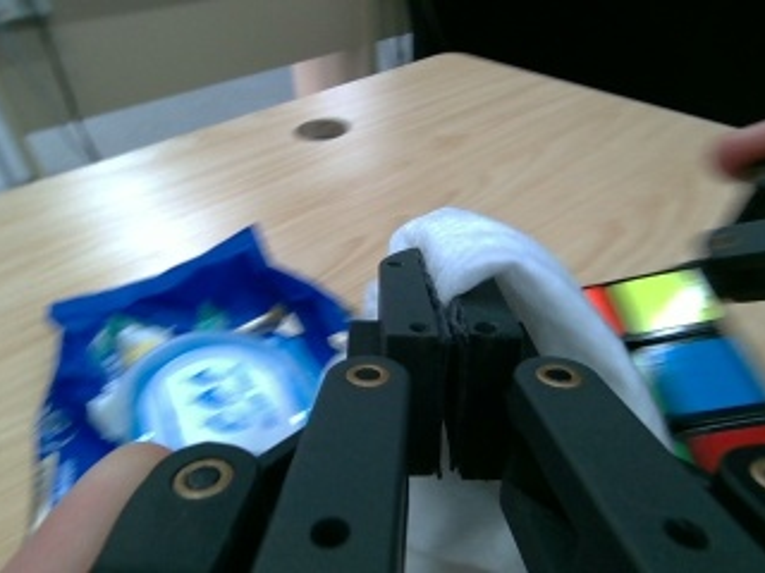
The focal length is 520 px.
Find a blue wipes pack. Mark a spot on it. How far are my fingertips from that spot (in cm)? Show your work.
Where the fingertips would meet: pixel (424, 315), depth ≈ 11.2 cm
Blue wipes pack: pixel (199, 349), depth ≈ 21.9 cm
Forward = object depth - fingertip depth = 21.9 - 11.2 = 10.7 cm
Right of the fingertips ≈ -8.5 cm
Down from the fingertips ≈ 2.1 cm
Total distance = sqrt(forward^2 + right^2 + down^2) = sqrt(10.7^2 + (-8.5)^2 + 2.1^2) = 13.8 cm
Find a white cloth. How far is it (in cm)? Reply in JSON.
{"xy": [474, 249], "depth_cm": 10.0}
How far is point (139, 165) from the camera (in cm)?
43.1
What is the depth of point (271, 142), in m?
0.456
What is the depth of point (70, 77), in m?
1.331
